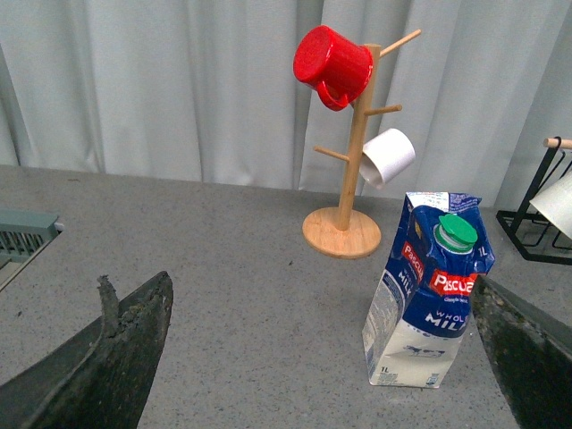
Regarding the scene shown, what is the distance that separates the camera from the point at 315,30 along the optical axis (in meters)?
0.415

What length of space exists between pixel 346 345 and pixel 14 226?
21.41 inches

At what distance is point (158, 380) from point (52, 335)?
14.4cm

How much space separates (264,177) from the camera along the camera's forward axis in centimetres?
71.1

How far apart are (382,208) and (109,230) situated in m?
0.482

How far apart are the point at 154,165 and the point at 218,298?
1.225 feet

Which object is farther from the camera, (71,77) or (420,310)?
(71,77)

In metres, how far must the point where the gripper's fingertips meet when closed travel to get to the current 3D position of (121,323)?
0.052

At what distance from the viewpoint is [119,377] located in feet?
0.240

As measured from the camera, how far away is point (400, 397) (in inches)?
14.53

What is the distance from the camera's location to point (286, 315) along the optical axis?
452 mm

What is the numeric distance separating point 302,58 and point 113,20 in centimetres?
36.3

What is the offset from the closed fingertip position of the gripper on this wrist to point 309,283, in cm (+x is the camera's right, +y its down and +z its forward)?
(2.4, 7.0, 39.9)

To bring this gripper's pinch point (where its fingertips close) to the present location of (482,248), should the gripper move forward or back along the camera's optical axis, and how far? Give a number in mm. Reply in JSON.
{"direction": "forward", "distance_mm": 178}

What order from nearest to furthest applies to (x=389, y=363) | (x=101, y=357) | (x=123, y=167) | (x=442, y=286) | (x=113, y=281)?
(x=101, y=357) → (x=442, y=286) → (x=389, y=363) → (x=113, y=281) → (x=123, y=167)

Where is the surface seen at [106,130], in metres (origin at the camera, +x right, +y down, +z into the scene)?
(-0.344, -0.174, 0.686)

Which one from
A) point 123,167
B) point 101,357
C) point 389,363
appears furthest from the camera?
point 123,167

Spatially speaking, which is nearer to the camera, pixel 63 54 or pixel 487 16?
pixel 487 16

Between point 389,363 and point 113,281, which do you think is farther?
point 113,281

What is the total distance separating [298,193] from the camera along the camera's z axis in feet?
2.317

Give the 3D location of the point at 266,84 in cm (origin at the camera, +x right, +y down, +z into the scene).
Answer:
(-3.1, -23.2, 61.0)

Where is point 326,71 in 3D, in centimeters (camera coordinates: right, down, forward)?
(4.7, -16.8, 40.1)

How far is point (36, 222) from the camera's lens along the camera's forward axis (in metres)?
0.571

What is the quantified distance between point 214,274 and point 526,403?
453 mm

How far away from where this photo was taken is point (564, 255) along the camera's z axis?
0.586 metres

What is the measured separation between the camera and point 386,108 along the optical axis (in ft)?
1.488

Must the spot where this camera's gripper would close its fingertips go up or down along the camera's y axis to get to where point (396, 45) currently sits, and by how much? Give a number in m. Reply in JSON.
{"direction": "up", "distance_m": 0.242}
